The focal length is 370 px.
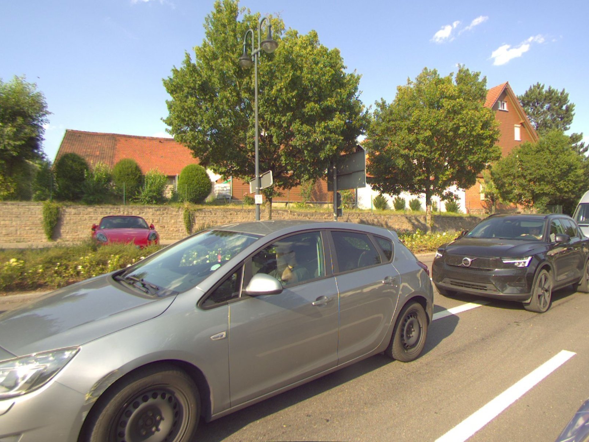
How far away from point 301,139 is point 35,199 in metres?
16.3

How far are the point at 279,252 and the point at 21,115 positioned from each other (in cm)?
2282

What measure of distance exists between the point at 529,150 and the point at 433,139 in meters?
11.5

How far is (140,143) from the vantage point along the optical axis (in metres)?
41.6

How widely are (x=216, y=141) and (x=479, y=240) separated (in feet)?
29.3

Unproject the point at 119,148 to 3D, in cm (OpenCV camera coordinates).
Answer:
(-1858, -739, 3942)

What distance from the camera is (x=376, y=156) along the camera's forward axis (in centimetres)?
1807

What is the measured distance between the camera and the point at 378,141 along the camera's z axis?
18.4m

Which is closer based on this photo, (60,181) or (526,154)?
(60,181)

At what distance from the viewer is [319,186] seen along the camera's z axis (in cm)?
2852

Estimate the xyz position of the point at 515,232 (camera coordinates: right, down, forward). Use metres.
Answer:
(4.86, 0.24, 7.88)

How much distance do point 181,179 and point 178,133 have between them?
1023 centimetres

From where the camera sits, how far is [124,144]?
40653 mm

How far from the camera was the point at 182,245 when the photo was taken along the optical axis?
370cm

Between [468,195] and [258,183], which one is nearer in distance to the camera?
[258,183]

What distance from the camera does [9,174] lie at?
20.0 metres

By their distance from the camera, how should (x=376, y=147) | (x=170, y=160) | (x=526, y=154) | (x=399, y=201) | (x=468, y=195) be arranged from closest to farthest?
(x=376, y=147)
(x=526, y=154)
(x=399, y=201)
(x=468, y=195)
(x=170, y=160)

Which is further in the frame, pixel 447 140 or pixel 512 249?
pixel 447 140

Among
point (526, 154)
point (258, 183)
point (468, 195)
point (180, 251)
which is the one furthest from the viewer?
point (468, 195)

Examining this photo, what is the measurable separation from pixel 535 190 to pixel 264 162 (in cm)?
1888

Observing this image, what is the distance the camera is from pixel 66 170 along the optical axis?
20213mm

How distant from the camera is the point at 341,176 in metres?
15.3

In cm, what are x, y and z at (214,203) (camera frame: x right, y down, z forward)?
(-517, -108, 2403)
